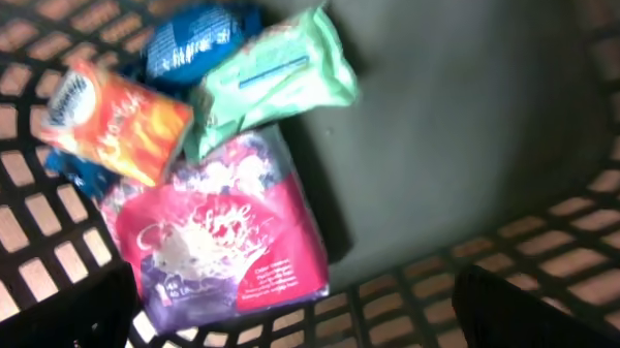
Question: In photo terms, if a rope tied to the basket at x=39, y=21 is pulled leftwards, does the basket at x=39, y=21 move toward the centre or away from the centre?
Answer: away from the centre

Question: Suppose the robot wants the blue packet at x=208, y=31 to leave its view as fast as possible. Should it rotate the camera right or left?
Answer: right

